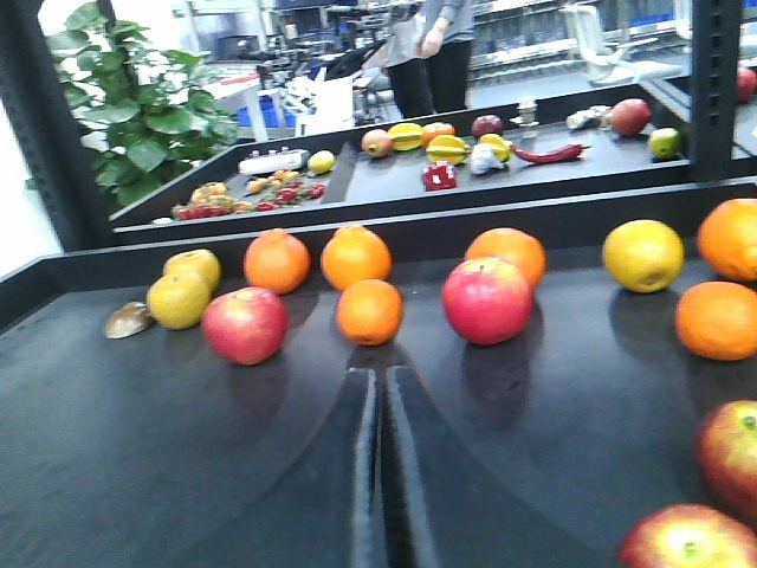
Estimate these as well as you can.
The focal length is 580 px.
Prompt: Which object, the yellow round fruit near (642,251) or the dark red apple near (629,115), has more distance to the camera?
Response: The dark red apple.

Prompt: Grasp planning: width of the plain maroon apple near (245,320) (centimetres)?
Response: Roughly 9.6 centimeters.

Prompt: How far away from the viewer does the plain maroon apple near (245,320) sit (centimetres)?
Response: Roughly 66.6 centimeters.

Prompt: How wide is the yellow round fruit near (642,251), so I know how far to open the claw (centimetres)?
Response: Roughly 8.4 centimeters.

